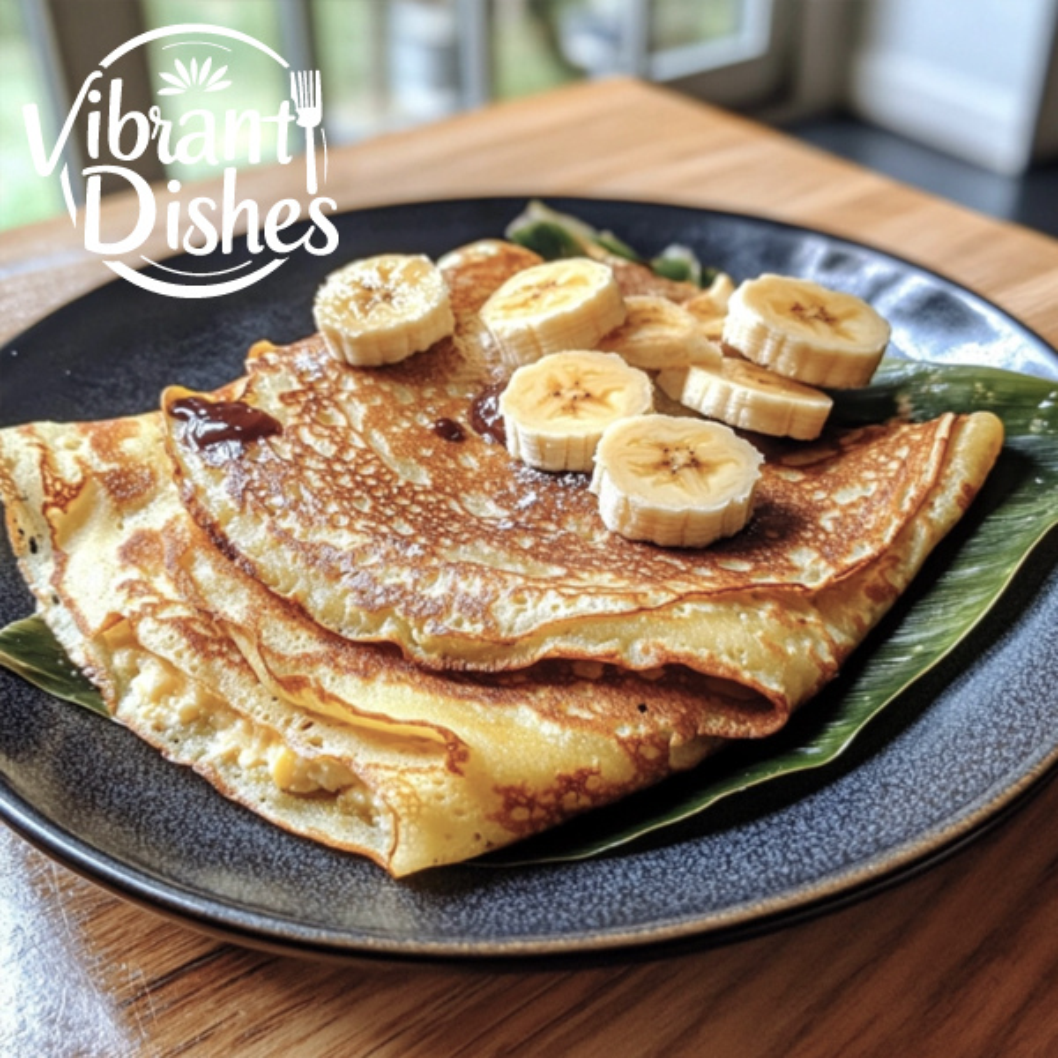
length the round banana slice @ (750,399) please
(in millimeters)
About 32 millimeters.

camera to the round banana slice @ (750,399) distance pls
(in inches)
It's about 13.3 inches away.

